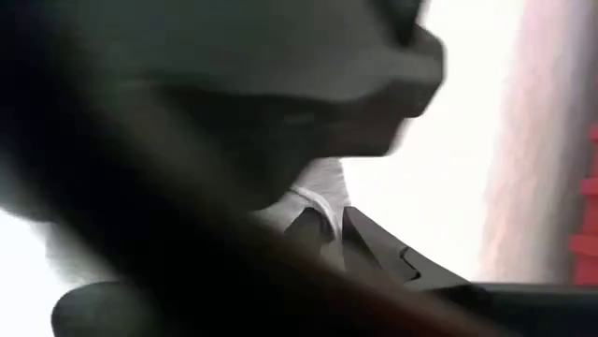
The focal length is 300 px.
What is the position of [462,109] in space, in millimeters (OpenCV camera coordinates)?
(110, -41, 201)

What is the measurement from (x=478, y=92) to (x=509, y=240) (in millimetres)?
102

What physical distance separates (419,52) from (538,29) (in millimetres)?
244

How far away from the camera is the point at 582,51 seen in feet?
0.709

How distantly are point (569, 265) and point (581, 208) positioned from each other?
38 mm

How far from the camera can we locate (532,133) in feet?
0.695

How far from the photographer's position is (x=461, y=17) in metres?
0.200

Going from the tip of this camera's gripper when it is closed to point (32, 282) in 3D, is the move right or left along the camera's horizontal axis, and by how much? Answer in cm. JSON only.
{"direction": "left", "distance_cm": 13.7}

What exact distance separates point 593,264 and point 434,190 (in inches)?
3.64

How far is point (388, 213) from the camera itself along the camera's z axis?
18.4cm

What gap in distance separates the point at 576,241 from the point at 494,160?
6.4 cm

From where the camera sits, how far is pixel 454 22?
0.201 metres

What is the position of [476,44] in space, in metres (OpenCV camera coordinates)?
(0.121, -0.085, 0.203)

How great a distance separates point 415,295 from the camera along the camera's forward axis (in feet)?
0.191

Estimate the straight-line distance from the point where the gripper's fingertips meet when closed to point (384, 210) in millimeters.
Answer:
86

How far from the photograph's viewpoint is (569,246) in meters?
0.196

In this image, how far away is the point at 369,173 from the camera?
0.183 metres

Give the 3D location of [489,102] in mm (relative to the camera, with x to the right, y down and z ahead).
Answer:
(131, -46, 206)

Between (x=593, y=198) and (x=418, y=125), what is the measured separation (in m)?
0.111

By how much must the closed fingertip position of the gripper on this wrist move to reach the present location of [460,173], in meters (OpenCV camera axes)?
(0.096, -0.016, 0.089)

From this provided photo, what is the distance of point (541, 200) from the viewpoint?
209 millimetres

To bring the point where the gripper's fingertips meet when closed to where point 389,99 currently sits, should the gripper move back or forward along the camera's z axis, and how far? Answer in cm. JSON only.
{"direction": "back", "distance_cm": 6.7}
